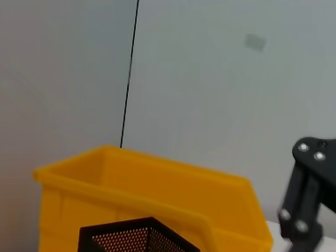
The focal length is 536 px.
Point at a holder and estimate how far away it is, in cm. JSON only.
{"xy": [137, 242], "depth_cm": 46.2}
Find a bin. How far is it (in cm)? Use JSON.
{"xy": [154, 189], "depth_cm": 61.1}
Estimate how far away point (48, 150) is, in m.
0.679
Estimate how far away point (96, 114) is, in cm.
78.9
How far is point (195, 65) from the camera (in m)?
0.848
